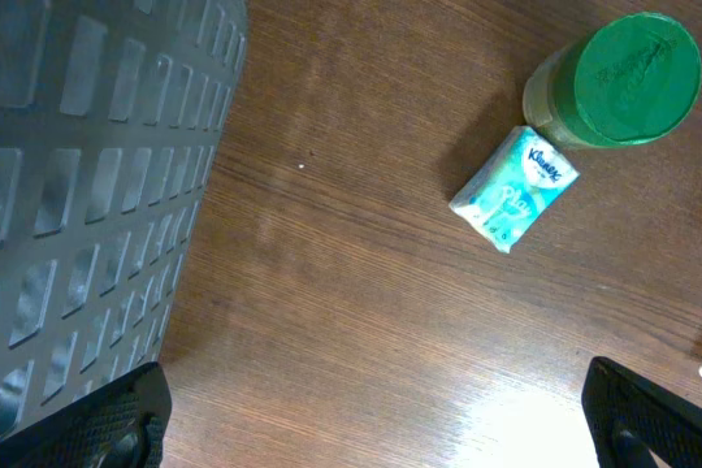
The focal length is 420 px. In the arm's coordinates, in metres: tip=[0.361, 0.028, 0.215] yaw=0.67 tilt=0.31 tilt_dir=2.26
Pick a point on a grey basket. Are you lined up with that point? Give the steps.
Grey basket: pixel (99, 78)
Spot straight below the gripper: (380, 235)
Gap right in the picture ≈ -0.081 m
Gap up in the picture ≈ 0.073 m
Picture right, in the arm's axes = (cos(yaw), sin(yaw)) = (cos(0.67), sin(0.67)) = (0.784, 0.621)
Picture up, in the arm's axes = (-sin(yaw), cos(yaw)) = (-0.621, 0.784)
Move = gap right × picture right + gap up × picture up = -0.081 × (0.784, 0.621) + 0.073 × (-0.621, 0.784) = (-0.109, 0.007) m
Target = tip + move = (0.361, 0.028) + (-0.109, 0.007) = (0.252, 0.035) m
Length of the move = √((-0.109)² + 0.007²) = 0.109 m
Lined up (within 0.02 m)? 0.109 ≥ 0.02, so no
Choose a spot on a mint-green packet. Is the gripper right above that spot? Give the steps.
Mint-green packet: pixel (527, 174)
Spot straight below the gripper: (380, 235)
Gap right in the picture ≈ 0.096 m
Gap up in the picture ≈ 0.047 m
Picture right, in the arm's axes = (cos(yaw), sin(yaw)) = (cos(0.67), sin(0.67)) = (0.784, 0.621)
Picture up, in the arm's axes = (-sin(yaw), cos(yaw)) = (-0.621, 0.784)
Move = gap right × picture right + gap up × picture up = 0.096 × (0.784, 0.621) + 0.047 × (-0.621, 0.784) = (0.046, 0.096) m
Target = tip + move = (0.361, 0.028) + (0.046, 0.096) = (0.407, 0.124) m
Length of the move = √(0.046² + 0.096²) = 0.106 m
Lined up (within 0.02 m)? 0.106 ≥ 0.02, so no
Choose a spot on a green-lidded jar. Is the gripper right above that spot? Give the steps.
Green-lidded jar: pixel (610, 92)
Spot straight below the gripper: (380, 235)
Gap right in the picture ≈ 0.119 m
Gap up in the picture ≈ 0.089 m
Picture right, in the arm's axes = (cos(yaw), sin(yaw)) = (cos(0.67), sin(0.67)) = (0.784, 0.621)
Picture up, in the arm's axes = (-sin(yaw), cos(yaw)) = (-0.621, 0.784)
Move = gap right × picture right + gap up × picture up = 0.119 × (0.784, 0.621) + 0.089 × (-0.621, 0.784) = (0.038, 0.144) m
Target = tip + move = (0.361, 0.028) + (0.038, 0.144) = (0.399, 0.172) m
Length of the move = √(0.038² + 0.144²) = 0.149 m
Lined up (within 0.02 m)? 0.149 ≥ 0.02, so no
